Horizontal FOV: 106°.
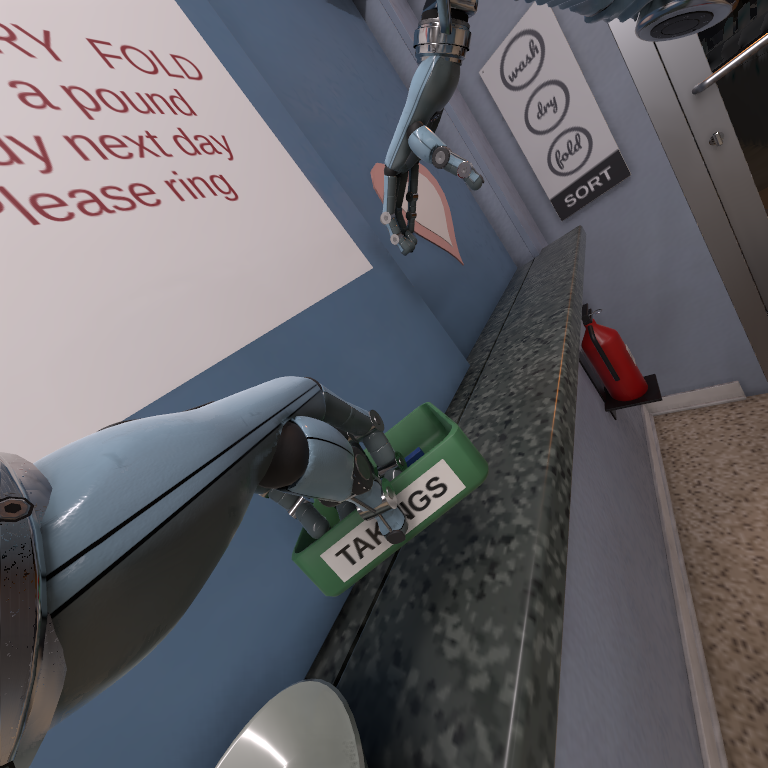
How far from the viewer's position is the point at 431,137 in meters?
0.36

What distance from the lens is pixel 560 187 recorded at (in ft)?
3.67

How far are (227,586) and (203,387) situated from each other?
0.17 m

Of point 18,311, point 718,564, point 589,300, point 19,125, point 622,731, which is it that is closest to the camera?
point 18,311

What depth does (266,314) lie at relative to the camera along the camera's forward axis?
1.087ft

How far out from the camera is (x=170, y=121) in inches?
13.04

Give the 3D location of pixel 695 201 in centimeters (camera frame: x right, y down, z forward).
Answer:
(106.6, -62.4, 98.5)

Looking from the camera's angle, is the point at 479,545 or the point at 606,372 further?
the point at 606,372

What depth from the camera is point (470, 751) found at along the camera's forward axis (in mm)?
152

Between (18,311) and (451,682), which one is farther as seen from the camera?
(18,311)

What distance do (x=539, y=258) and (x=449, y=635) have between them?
3.578 feet

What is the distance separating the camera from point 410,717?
0.18 meters

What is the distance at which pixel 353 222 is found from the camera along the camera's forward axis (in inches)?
19.20

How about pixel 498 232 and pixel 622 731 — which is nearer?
pixel 622 731

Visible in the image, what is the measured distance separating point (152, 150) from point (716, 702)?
1542mm

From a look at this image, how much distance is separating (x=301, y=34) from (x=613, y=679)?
4.608 feet

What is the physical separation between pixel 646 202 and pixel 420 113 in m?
1.18

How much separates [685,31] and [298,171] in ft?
1.71

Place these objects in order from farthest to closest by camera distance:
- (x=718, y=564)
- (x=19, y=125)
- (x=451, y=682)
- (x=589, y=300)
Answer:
(x=589, y=300)
(x=718, y=564)
(x=19, y=125)
(x=451, y=682)

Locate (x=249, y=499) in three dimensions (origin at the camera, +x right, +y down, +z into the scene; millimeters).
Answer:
(-36, 31, 77)

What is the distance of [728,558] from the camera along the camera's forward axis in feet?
2.92

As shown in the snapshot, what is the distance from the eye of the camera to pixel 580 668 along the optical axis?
1.469 ft

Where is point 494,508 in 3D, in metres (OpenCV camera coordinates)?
(0.103, 0.116, 0.268)
